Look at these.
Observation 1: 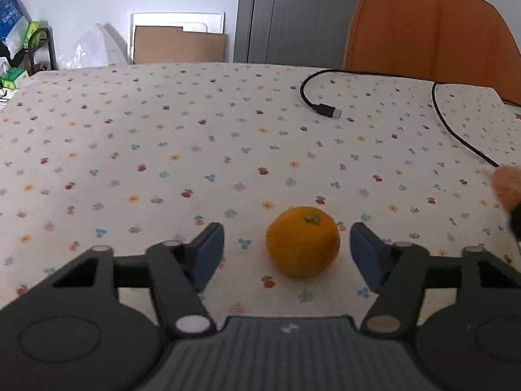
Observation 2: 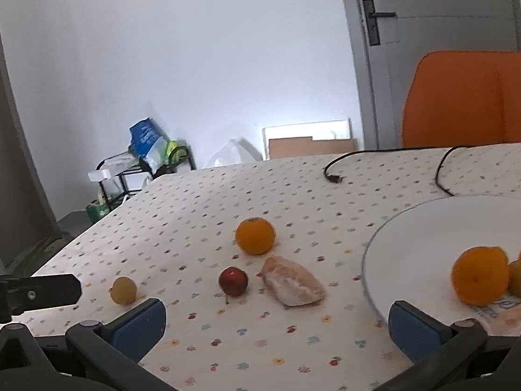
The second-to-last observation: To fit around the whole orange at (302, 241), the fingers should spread 0.039m.
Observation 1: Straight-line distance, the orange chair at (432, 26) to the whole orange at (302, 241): 0.633m.
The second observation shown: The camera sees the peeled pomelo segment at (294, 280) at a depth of 0.268m.
